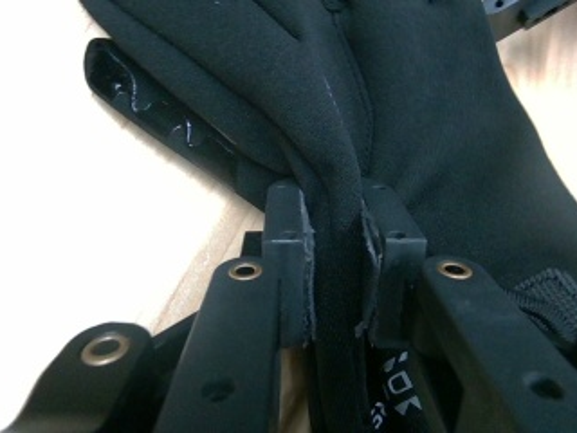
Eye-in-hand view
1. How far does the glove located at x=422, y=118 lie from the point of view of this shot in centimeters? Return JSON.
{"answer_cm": 12.0}
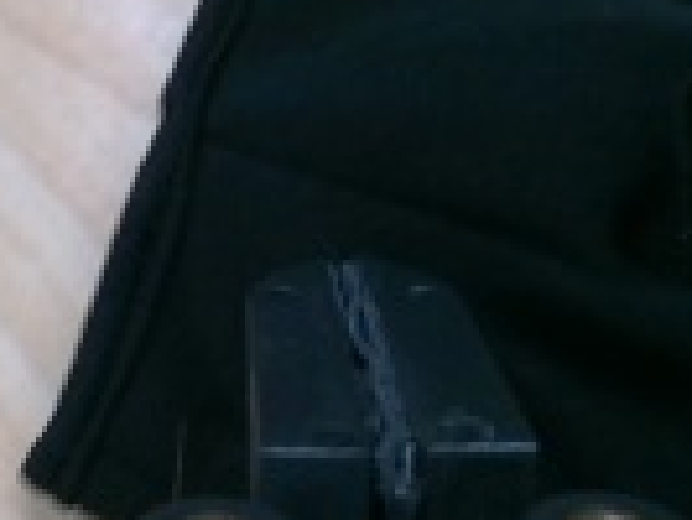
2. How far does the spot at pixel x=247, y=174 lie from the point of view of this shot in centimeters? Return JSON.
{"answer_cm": 12.1}
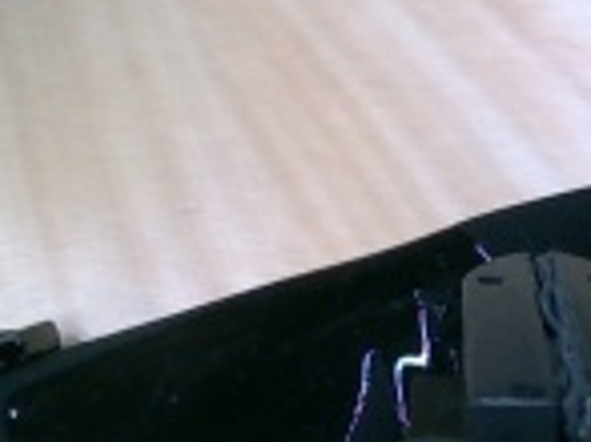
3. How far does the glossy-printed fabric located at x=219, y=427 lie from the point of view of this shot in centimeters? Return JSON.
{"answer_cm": 10.0}
